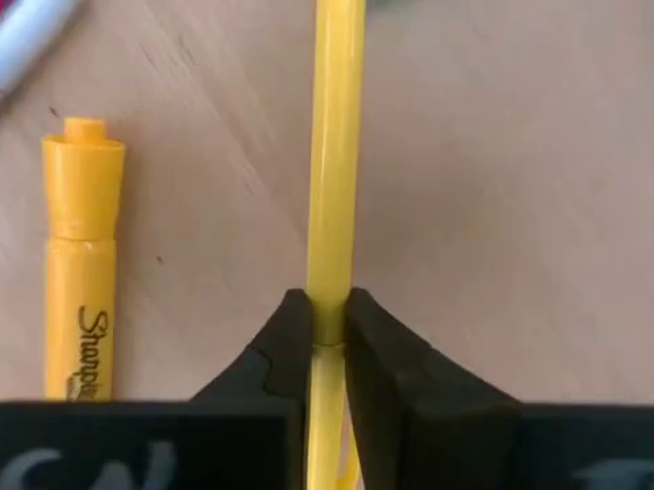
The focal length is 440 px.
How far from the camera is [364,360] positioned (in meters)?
0.082

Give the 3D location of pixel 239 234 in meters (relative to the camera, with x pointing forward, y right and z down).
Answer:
(0.114, -0.023, -0.003)

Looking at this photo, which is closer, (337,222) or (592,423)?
(592,423)

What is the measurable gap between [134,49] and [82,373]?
0.083 metres

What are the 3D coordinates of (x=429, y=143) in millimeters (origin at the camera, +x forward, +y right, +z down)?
(111, 25, -25)

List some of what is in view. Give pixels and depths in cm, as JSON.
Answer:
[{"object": "wooden counter", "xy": [533, 204], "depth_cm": 11.6}]

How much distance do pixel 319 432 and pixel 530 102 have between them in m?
0.093

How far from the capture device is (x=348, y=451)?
0.124 m

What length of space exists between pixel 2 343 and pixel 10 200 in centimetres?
4.4

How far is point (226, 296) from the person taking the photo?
11.9 cm

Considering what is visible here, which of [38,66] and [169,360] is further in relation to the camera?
[169,360]

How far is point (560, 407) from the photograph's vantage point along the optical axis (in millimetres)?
38

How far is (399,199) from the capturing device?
0.374 feet

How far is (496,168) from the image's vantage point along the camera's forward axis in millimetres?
113

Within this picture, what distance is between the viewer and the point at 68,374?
0.107 meters

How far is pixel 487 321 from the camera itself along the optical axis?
0.125 metres

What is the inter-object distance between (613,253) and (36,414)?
0.432 feet
